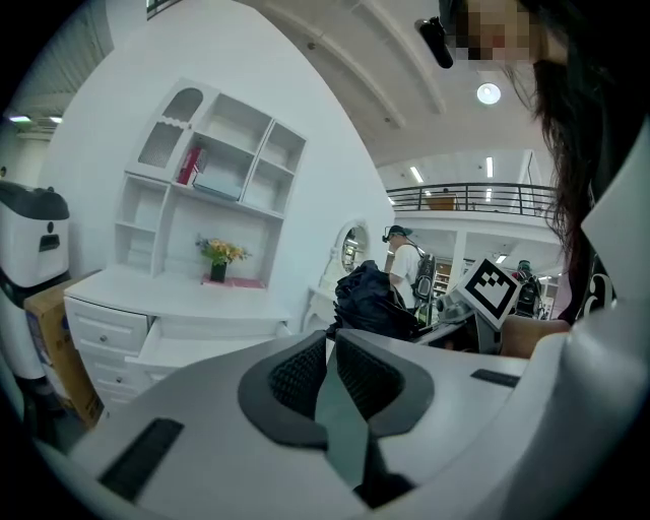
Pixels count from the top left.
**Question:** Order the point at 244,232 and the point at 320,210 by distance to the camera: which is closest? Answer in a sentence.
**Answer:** Measured from the camera, the closer of the point at 244,232 and the point at 320,210 is the point at 244,232.

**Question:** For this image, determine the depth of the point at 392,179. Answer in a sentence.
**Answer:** The point at 392,179 lies at roughly 5.34 m from the camera.

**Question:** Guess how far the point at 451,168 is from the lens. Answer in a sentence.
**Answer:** The camera sees the point at 451,168 at a depth of 3.88 m.

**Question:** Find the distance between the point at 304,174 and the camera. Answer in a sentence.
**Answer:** The point at 304,174 sits 1.24 m from the camera.

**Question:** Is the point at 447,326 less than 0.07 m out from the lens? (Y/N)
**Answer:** N

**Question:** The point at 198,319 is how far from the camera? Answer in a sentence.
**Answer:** The point at 198,319 sits 0.45 m from the camera.

